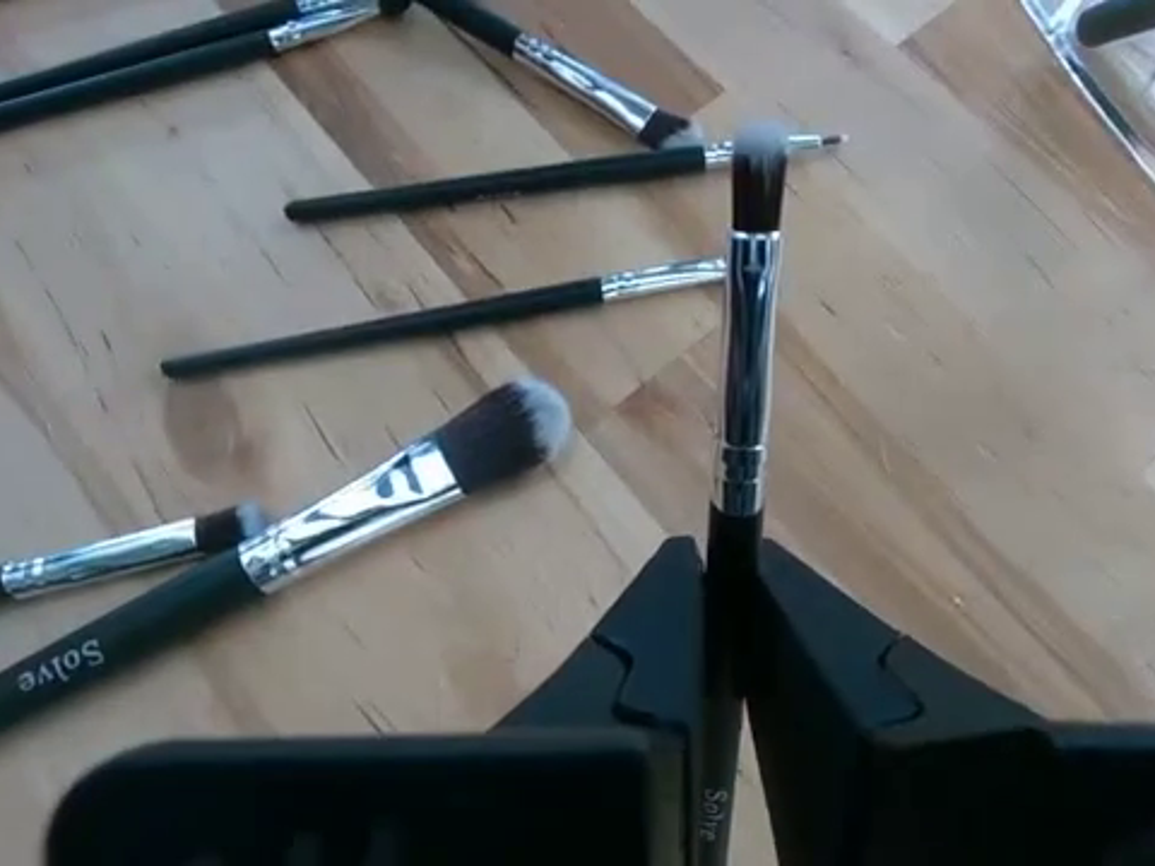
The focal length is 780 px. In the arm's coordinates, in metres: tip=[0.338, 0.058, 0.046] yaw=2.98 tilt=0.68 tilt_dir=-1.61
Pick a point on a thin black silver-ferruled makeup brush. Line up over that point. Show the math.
Thin black silver-ferruled makeup brush: pixel (761, 157)
Going straight down, the gripper lands at: (731, 567)
Offset right in the image ≈ 0.004 m
Offset up in the image ≈ 0.037 m
Image right, in the arm's axes = (cos(yaw), sin(yaw)) = (cos(2.98), sin(2.98)) = (-0.987, 0.161)
Image up, in the arm's axes = (-sin(yaw), cos(yaw)) = (-0.161, -0.987)
Move = offset right × image right + offset up × image up = 0.004 × (-0.987, 0.161) + 0.037 × (-0.161, -0.987) = (-0.010, -0.036) m
New position = tip + move = (0.338, 0.058) + (-0.010, -0.036) = (0.328, 0.022) m
Length of the move = √((-0.010)² + (-0.036)²) = 0.037 m
Lined up to begin with (within 0.02 m)? 0.037 ≥ 0.02, so no
